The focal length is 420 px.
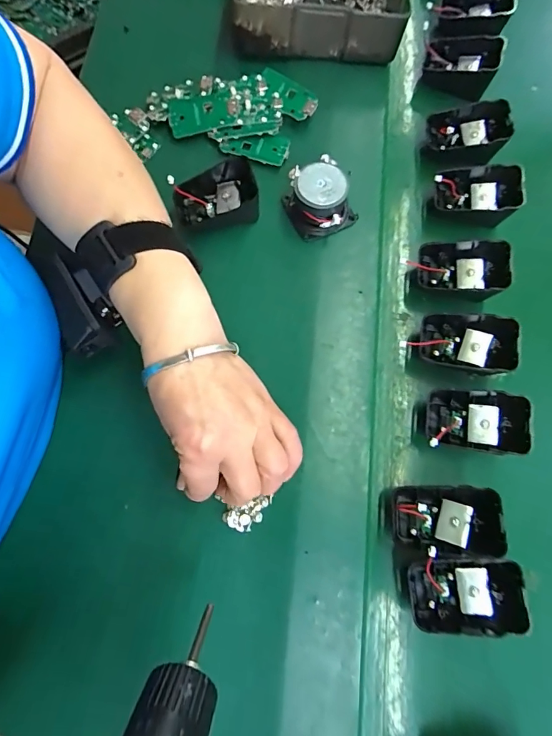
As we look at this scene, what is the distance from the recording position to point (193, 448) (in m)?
0.241

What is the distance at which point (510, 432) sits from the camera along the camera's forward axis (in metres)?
0.295

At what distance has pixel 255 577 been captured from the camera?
0.290 metres

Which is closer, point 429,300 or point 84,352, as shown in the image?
point 84,352

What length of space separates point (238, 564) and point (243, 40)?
46.3 centimetres

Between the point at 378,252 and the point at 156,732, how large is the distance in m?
0.341

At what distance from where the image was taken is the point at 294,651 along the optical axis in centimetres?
27.5

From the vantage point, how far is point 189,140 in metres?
0.388

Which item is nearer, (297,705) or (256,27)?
(297,705)

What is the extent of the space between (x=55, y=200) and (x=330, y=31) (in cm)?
30.7

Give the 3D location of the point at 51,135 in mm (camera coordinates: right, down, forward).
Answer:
(-131, -136, 245)

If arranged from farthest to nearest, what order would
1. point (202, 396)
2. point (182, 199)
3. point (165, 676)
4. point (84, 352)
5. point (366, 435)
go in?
point (182, 199)
point (366, 435)
point (84, 352)
point (202, 396)
point (165, 676)

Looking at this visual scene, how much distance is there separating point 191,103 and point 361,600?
0.433 meters

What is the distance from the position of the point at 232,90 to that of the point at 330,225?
6.33 inches

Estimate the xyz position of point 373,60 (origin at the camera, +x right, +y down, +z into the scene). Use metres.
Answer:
(0.095, -0.300, 0.410)

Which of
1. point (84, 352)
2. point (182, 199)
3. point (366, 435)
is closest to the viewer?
point (84, 352)

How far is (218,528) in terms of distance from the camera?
297 mm

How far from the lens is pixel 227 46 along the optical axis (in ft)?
1.352

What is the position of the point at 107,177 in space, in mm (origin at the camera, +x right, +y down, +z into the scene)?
(-103, -116, 256)

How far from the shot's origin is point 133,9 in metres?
0.515

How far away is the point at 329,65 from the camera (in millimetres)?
415

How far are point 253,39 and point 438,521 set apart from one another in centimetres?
45.1
